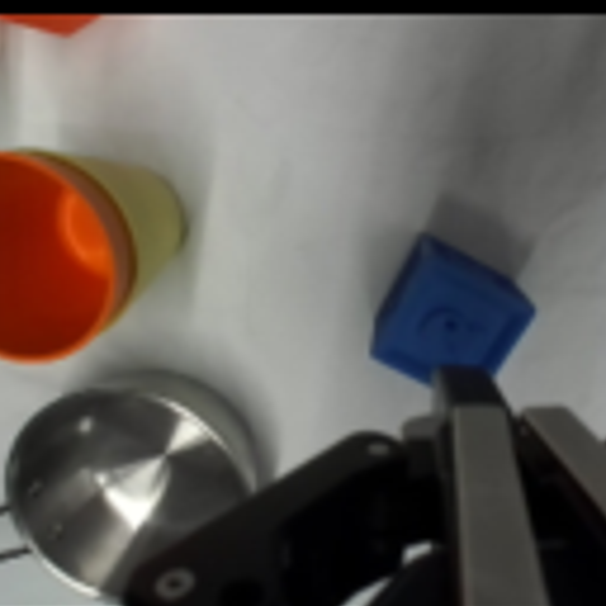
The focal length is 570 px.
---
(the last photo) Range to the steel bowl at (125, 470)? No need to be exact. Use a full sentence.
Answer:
From the lens, the steel bowl at (125, 470) is about 36 centimeters away.
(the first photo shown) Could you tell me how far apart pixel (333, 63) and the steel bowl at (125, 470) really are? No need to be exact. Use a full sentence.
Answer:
As the crow flies, pixel (333, 63) to the steel bowl at (125, 470) is 26 centimeters.
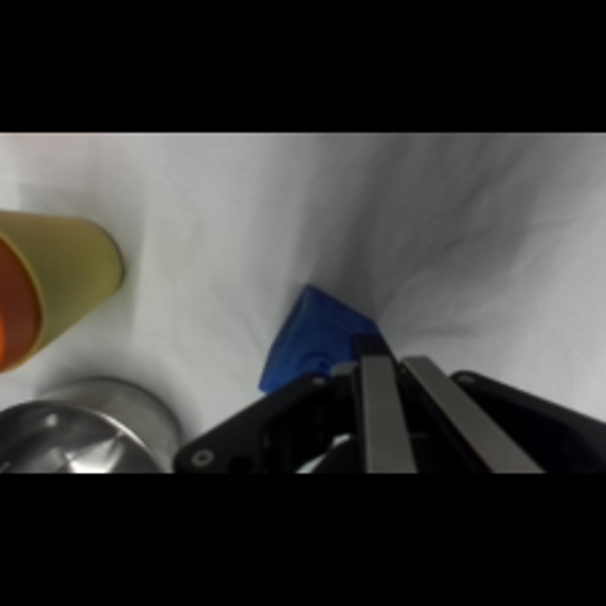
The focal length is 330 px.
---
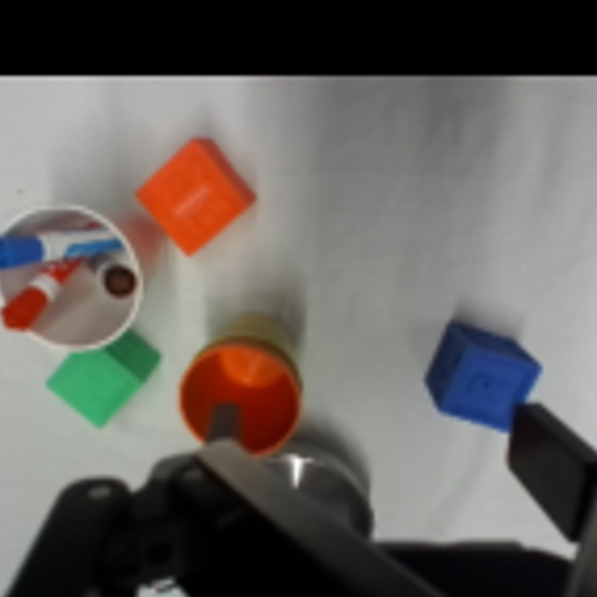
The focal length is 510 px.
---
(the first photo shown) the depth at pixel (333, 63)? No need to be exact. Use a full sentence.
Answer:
Seen from the camera, pixel (333, 63) lies at a depth of 28 centimeters.
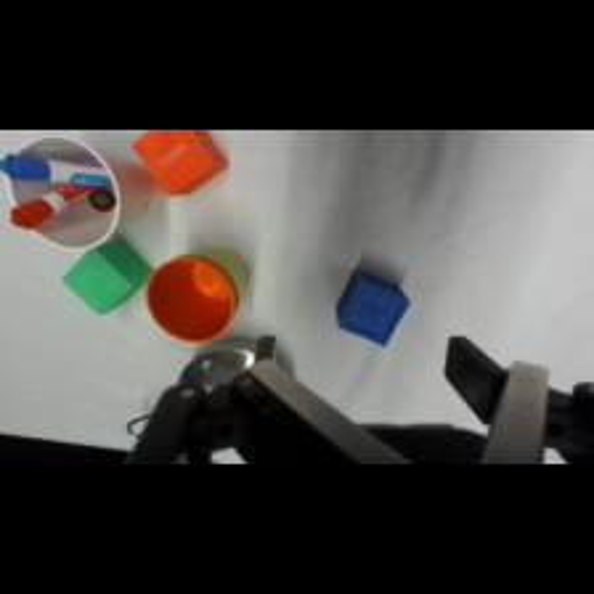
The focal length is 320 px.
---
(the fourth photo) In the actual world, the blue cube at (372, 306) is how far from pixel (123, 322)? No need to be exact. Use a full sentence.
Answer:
In the real scene, the blue cube at (372, 306) and pixel (123, 322) are separated by 31 centimeters, point to point.
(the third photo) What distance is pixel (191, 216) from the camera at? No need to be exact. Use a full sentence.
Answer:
The picture puts pixel (191, 216) at a depth of 34 centimeters.
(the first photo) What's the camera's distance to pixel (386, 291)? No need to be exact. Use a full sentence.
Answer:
Pixel (386, 291) appears at a camera distance of 30 centimeters.
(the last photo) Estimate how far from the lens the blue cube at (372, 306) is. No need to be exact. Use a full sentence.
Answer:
The estimated depth of the blue cube at (372, 306) from the camera is 32 centimeters.
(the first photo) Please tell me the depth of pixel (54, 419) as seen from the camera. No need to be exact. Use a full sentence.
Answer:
Along the camera's viewing axis, pixel (54, 419) is 31 centimeters out.
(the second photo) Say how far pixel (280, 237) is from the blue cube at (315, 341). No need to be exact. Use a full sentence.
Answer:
The direct distance between pixel (280, 237) and the blue cube at (315, 341) works out to 7 centimeters.
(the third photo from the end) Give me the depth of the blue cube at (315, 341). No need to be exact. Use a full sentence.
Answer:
The z-distance from the camera to the blue cube at (315, 341) is 18 centimeters.
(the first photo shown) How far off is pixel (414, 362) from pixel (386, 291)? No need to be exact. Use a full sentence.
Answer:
The actual distance between pixel (386, 291) and pixel (414, 362) is close to 6 centimeters.
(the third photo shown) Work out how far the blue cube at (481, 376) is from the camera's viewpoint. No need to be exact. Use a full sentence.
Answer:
The range from the camera to the blue cube at (481, 376) is 36 centimeters.
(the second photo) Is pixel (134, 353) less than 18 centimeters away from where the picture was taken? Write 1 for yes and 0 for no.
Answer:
0
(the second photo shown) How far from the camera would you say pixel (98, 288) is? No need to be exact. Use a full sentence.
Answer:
Pixel (98, 288) appears at a camera distance of 19 centimeters.
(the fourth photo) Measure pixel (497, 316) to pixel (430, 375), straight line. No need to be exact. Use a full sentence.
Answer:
From pixel (497, 316) to pixel (430, 375) it is 10 centimeters.
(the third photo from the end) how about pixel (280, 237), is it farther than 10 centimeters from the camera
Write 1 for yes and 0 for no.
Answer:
1
